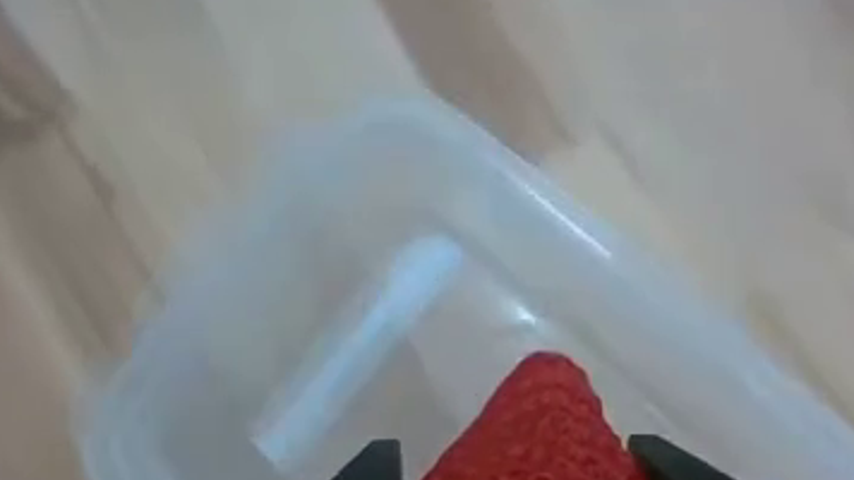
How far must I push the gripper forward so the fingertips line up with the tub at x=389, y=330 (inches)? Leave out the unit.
4.7
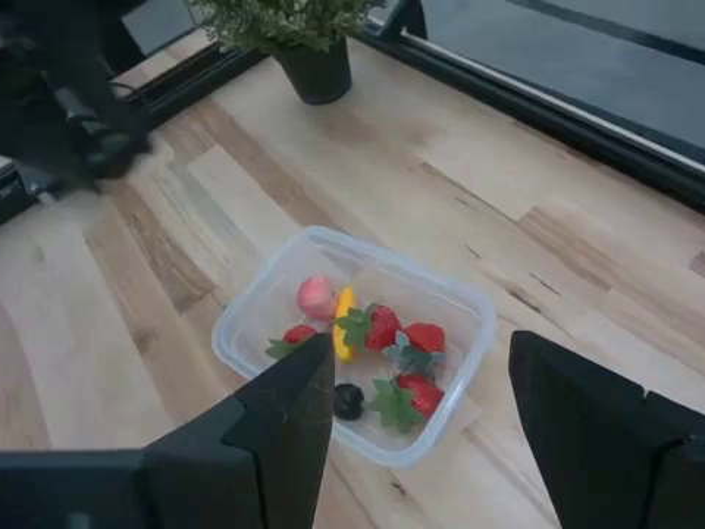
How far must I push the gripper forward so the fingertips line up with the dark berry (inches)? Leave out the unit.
6.8
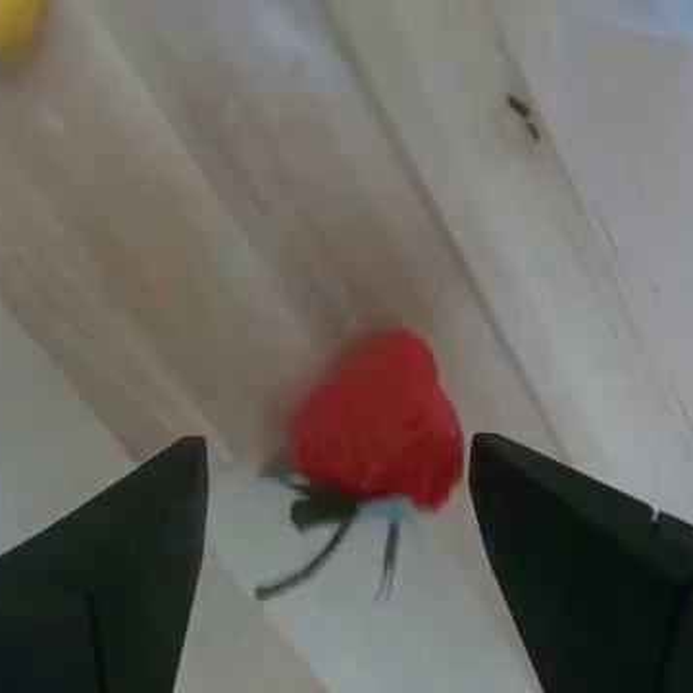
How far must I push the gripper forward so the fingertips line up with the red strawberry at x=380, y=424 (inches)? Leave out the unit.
0.6
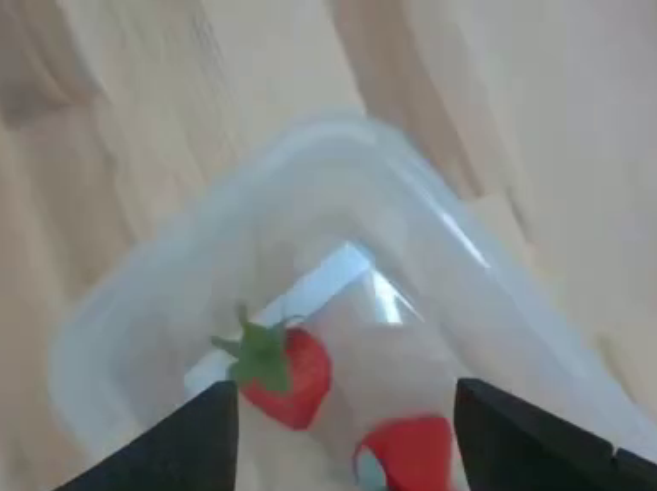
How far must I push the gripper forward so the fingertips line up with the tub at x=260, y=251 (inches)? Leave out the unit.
4.2
